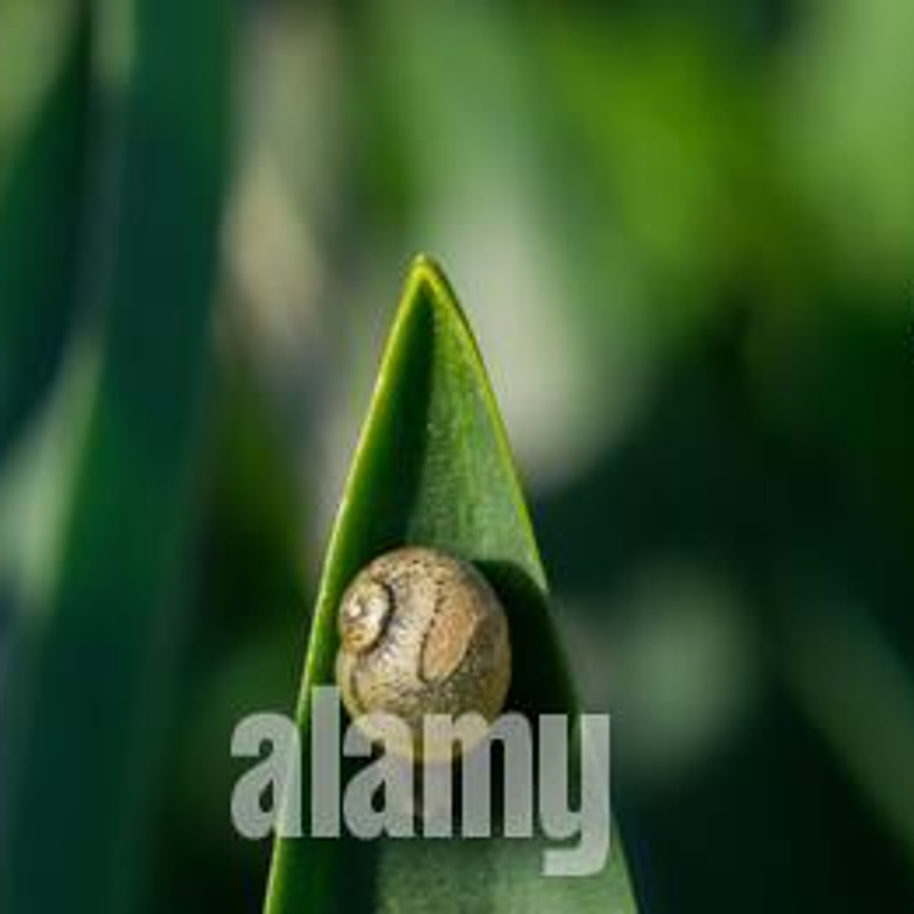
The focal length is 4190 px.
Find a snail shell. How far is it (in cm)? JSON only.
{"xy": [421, 646], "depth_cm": 23.9}
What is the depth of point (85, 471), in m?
0.302
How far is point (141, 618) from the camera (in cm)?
30.6
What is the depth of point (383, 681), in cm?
24.2
